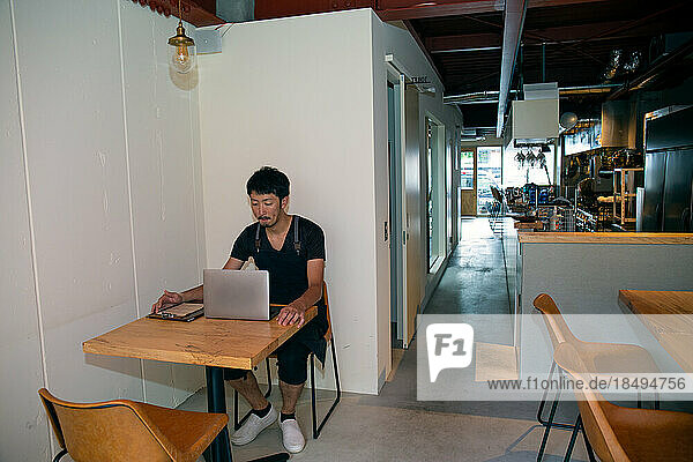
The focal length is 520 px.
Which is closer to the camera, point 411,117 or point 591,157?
point 411,117

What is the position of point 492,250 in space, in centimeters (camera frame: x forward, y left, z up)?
(998, -280, -36)

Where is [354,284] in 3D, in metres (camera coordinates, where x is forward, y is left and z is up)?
(3.44, -0.05, -0.35)

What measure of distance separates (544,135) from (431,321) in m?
2.24

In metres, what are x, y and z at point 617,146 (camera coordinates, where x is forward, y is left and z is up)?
(8.62, -4.48, 1.40)

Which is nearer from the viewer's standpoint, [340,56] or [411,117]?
[340,56]

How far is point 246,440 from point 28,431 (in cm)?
105

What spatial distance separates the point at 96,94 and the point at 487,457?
108 inches

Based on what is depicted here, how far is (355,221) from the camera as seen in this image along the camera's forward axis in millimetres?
3393

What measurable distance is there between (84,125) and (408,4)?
6.89ft

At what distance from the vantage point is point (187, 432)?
194cm

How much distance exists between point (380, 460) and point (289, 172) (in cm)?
186

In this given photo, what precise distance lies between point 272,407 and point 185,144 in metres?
1.78

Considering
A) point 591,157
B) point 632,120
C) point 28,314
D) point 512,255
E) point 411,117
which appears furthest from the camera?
point 591,157

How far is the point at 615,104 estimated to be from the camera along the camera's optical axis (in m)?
8.61

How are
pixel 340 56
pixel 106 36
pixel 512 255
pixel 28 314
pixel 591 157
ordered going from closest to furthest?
1. pixel 28 314
2. pixel 106 36
3. pixel 340 56
4. pixel 512 255
5. pixel 591 157

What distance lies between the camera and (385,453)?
2.73 m

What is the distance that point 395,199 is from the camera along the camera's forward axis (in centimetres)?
448

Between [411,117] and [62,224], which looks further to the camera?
[411,117]

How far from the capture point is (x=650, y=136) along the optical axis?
6531 mm

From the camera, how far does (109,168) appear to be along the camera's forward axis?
2.80 m

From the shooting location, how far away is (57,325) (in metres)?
2.49

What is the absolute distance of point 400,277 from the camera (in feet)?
14.4
